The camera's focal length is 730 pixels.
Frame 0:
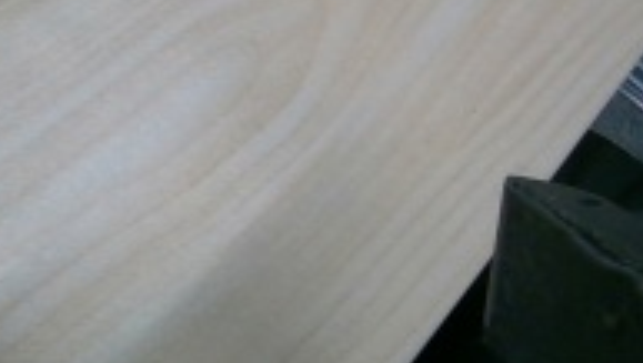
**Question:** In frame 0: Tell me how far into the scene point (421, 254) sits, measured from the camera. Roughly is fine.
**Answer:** 15 cm

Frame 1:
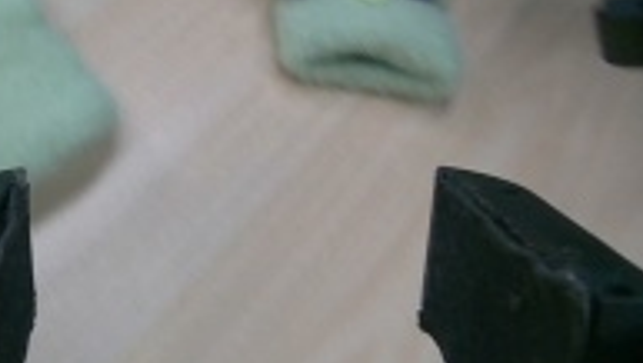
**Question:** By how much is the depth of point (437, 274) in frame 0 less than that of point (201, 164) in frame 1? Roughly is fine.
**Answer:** 6 cm

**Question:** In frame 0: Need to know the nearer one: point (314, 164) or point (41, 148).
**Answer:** point (41, 148)

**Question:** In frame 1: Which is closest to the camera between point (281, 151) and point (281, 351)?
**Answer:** point (281, 351)

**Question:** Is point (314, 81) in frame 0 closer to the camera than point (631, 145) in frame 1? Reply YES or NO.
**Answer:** YES

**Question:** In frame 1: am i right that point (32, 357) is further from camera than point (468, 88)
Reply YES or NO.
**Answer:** NO

